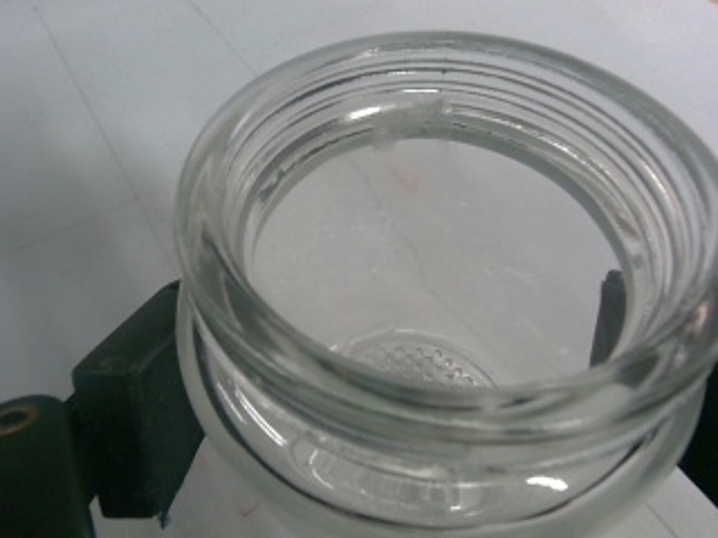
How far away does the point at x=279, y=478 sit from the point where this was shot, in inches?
approximately 2.8 inches
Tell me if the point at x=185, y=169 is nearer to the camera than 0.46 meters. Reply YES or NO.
YES
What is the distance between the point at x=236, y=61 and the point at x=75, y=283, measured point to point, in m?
approximately 0.171 meters
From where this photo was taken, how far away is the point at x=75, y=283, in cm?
approximately 21.3 centimeters
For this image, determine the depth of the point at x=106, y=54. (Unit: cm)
approximately 31.5 centimeters
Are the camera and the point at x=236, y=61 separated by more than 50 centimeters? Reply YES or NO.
NO
